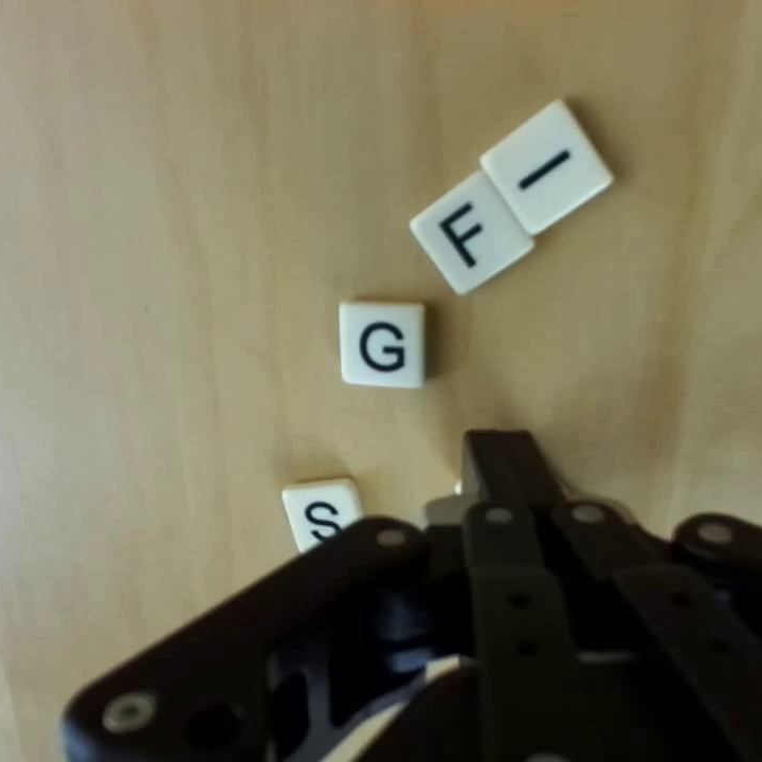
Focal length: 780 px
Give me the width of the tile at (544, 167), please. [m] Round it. 0.02 meters
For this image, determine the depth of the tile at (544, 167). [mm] 146 millimeters
